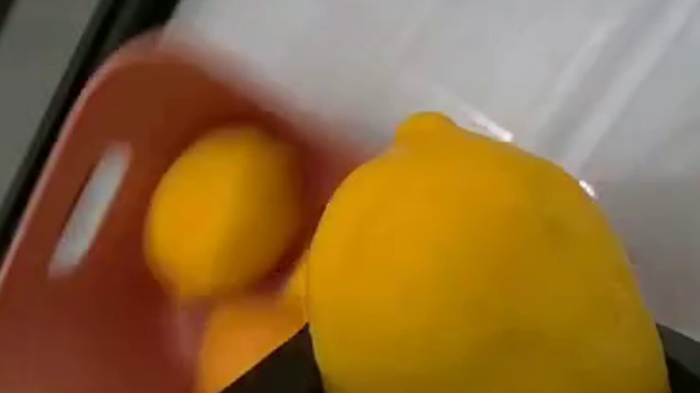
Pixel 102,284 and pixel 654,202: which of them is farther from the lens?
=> pixel 102,284
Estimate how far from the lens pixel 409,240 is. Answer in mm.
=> approx. 77 mm
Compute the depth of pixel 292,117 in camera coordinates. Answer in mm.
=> approx. 208 mm
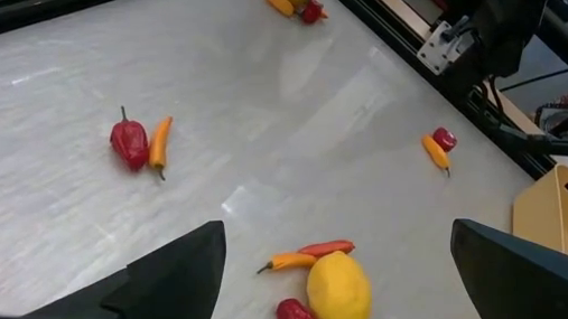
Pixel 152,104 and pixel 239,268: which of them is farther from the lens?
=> pixel 152,104
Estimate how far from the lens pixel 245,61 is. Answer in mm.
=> approx. 428 mm
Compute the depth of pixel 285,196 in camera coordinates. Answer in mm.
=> approx. 351 mm
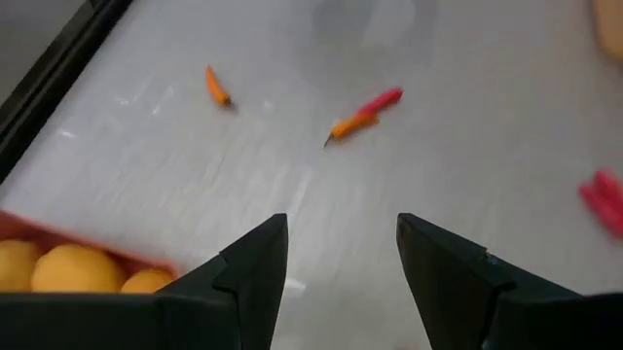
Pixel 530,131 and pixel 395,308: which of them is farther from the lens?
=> pixel 530,131
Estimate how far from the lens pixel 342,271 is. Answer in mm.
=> approx. 271 mm
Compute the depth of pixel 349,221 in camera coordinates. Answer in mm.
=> approx. 287 mm
